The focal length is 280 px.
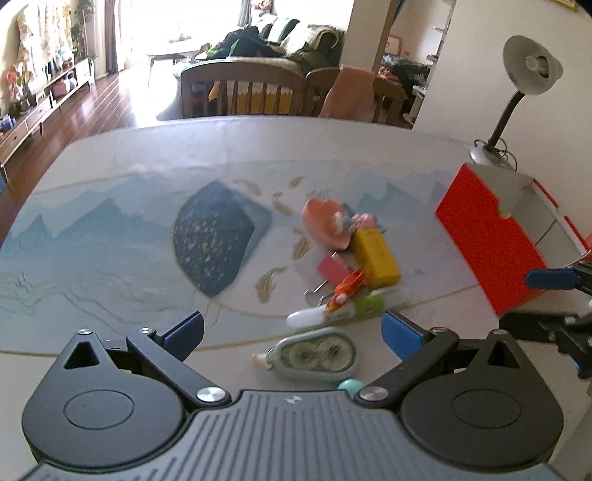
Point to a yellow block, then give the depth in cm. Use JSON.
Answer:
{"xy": [376, 255], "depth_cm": 29.9}

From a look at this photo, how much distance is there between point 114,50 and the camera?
8.953ft

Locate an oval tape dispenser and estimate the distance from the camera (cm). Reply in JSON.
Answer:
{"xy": [315, 355], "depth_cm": 23.3}

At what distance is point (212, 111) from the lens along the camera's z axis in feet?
5.932

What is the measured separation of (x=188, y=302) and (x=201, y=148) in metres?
0.297

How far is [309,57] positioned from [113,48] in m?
3.502

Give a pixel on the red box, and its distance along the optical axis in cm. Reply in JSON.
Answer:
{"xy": [488, 244], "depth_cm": 31.7}

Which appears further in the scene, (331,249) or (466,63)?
(466,63)

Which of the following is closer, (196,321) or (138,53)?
(196,321)

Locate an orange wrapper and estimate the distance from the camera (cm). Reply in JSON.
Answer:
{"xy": [346, 287], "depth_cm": 25.6}

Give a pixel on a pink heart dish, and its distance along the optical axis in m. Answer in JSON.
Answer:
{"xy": [326, 222], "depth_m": 0.321}

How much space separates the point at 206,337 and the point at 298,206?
0.215m

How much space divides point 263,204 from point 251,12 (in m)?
4.574

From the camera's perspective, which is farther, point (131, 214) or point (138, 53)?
point (138, 53)

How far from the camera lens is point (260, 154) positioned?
45.3 centimetres

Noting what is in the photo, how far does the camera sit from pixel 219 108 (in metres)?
1.679

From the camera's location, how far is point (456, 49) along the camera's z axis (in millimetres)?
803

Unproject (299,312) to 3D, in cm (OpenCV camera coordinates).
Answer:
(0.6, 6.1, 26.0)

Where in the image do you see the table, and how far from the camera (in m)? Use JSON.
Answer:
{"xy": [111, 155], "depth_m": 0.407}

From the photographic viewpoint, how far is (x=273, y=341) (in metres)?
0.251

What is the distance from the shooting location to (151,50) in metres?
2.371

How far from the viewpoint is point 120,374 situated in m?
0.061

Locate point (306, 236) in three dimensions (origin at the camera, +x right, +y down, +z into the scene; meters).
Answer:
(0.015, -0.014, 0.346)
